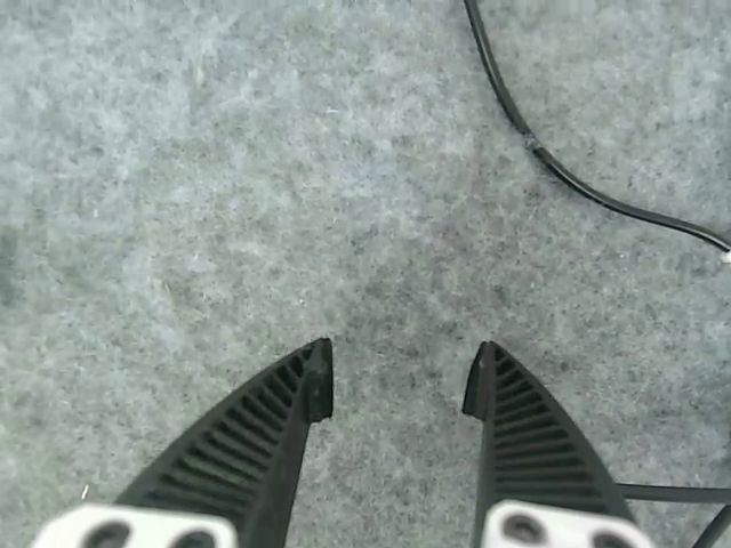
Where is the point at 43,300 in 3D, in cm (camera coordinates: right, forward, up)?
(-9.6, 15.8, -1.0)

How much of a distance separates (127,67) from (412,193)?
0.324 ft

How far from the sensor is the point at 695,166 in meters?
0.166

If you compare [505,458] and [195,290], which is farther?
[195,290]

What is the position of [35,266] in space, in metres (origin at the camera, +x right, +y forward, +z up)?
(-0.099, 0.159, 0.001)

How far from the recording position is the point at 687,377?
15.9 centimetres

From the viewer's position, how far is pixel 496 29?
0.170 meters

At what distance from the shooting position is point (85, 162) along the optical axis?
161mm

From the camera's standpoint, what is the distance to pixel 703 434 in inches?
6.21

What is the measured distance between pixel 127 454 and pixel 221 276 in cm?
5.8

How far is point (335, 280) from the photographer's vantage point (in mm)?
159

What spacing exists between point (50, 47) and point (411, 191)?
0.124 meters

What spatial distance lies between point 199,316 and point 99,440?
0.149 feet

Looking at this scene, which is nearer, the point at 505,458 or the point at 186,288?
the point at 505,458

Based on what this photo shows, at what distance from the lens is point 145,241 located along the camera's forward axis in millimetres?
159

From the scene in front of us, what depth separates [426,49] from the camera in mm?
168
